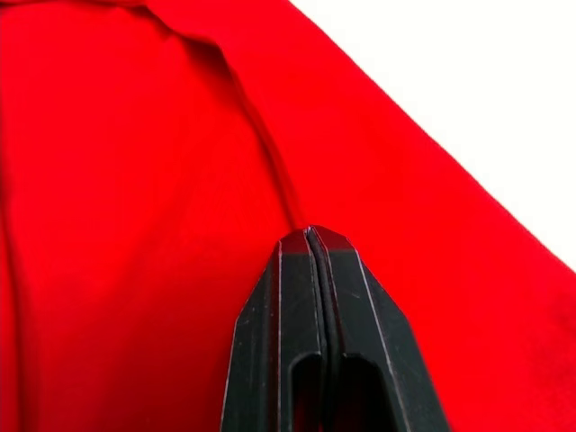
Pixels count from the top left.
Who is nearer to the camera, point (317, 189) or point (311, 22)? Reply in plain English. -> Point (317, 189) is closer to the camera.
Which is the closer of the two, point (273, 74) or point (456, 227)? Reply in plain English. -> Point (456, 227), by the look of it.
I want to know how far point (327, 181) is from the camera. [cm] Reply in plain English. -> That's 11.1 cm.
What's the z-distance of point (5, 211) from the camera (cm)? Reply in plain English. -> Somewhere near 10.8 cm.
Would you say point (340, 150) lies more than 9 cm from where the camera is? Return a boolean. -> true
